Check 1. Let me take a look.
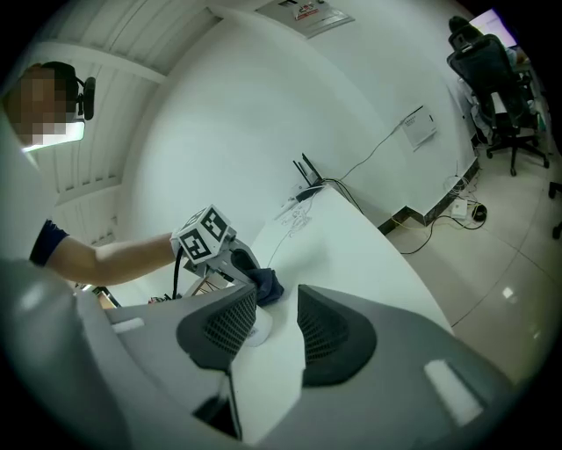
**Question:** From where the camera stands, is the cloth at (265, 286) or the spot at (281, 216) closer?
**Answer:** cloth at (265, 286)

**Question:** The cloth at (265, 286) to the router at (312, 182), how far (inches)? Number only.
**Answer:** 24.6

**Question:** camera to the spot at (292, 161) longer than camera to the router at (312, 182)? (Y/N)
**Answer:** Y

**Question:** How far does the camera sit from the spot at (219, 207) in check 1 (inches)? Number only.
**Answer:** 45.6

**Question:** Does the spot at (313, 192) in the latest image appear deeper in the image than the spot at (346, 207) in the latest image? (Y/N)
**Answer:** Y

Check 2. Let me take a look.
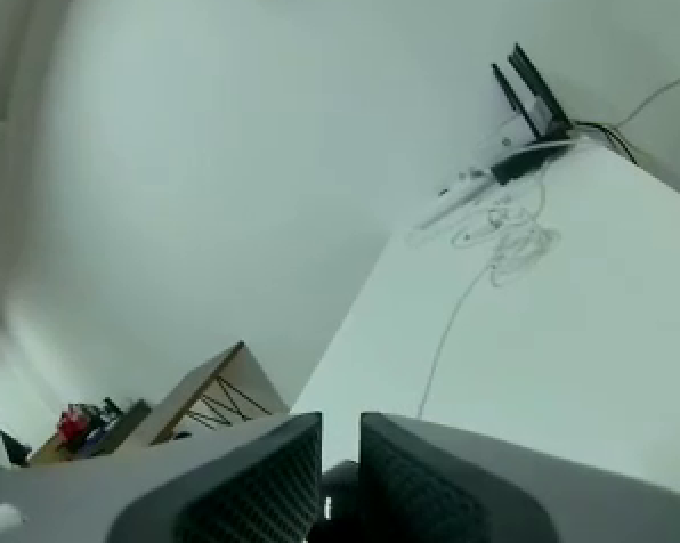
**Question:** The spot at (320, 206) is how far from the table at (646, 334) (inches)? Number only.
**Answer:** 39.1

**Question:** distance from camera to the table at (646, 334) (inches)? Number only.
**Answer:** 8.0

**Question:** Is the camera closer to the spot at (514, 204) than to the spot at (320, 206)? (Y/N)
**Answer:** Y

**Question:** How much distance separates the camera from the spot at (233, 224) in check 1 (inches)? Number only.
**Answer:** 47.4

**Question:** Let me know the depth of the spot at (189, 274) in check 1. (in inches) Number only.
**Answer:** 62.9

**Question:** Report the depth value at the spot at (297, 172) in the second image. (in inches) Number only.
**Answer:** 42.7

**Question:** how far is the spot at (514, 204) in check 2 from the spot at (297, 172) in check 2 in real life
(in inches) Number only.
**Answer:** 28.3

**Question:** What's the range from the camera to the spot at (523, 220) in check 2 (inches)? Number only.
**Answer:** 19.6

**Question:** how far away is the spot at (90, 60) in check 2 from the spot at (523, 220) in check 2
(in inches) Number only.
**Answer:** 66.8

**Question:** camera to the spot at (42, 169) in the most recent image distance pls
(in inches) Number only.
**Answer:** 60.6

